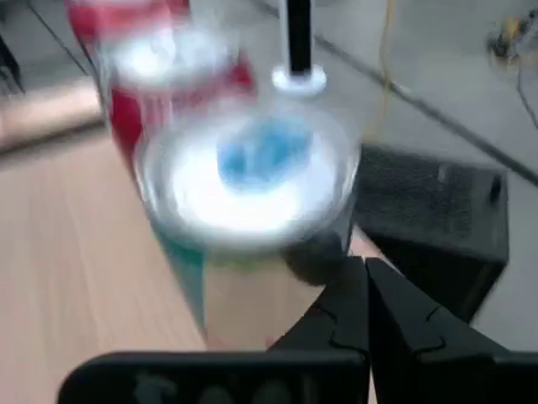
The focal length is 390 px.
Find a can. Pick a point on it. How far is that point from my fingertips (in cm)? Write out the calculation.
Where the fingertips would meet: at (366, 274), depth ≈ 10.9 cm
Can: at (174, 67), depth ≈ 14.9 cm
Ahead = object depth − fingertip depth = 14.9 − 10.9 = 4.0 cm
Right of the fingertips ≈ -7.0 cm
Down from the fingertips ≈ -7.2 cm
Straight-line distance = √(ahead² + right² + down²) = √(4.0² + (-7.0)² + (-7.2)²) = 10.8 cm
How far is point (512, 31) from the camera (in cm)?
256.7
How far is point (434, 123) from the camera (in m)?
1.906
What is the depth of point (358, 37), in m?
2.527
